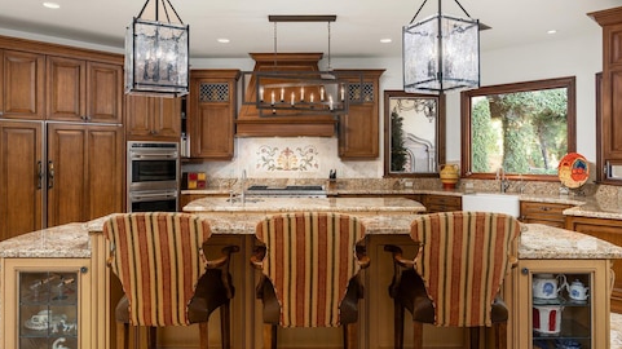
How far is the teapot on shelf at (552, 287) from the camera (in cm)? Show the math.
Edge pixels: (531, 287), (568, 287)
Physical size ≈ 19.1 cm
Size in pixels = 568 − 531 = 37 px
Focal length ≈ 460 px
Distance from the camera = focal length × physical size / size in pixels = 460 × 19.1 / 37 = 237.5 cm
